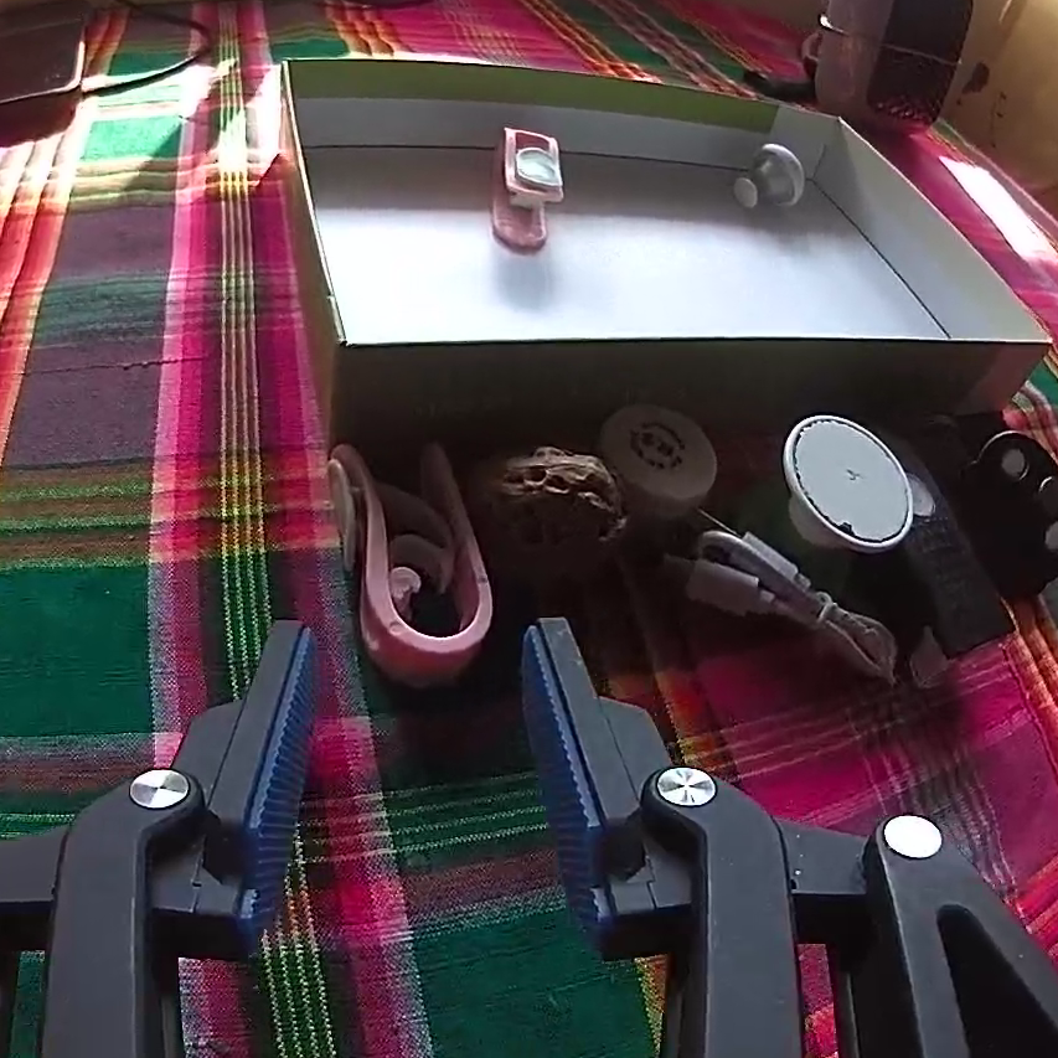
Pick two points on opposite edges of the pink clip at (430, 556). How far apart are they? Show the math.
True size ≈ 2.2 cm
Edge pixels: (356, 572), (478, 547)
Size in the image = √((478 - 356)² + (572 - 547)²) = 125 px
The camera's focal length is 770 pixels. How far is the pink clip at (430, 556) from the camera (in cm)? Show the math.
Depth = focal length · true size / size in the image = 770 · 2.2 / 125 = 13.6 cm
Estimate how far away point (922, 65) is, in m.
0.339
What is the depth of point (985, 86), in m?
0.604
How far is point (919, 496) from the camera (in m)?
0.154
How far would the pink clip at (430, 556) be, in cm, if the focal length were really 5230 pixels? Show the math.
Depth = focal length · true size / size in the image = 5230 · 2.2 / 125 = 92.0 cm
